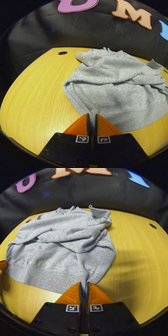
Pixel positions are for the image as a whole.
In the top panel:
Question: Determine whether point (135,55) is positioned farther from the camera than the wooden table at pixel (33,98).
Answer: yes

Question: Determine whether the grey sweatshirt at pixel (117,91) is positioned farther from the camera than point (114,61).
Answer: no

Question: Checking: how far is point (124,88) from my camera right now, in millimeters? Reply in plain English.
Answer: Point (124,88) sits 188 millimeters from the camera.

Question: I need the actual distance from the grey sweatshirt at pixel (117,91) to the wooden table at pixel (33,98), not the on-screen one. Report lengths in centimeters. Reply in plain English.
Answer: The segment joining the grey sweatshirt at pixel (117,91) and the wooden table at pixel (33,98) has a length of 22.7 centimeters.

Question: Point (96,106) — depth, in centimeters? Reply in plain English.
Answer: Point (96,106) sits 15.0 centimeters from the camera.

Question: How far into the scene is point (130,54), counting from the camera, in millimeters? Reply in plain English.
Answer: The range from the camera to point (130,54) is 453 millimeters.

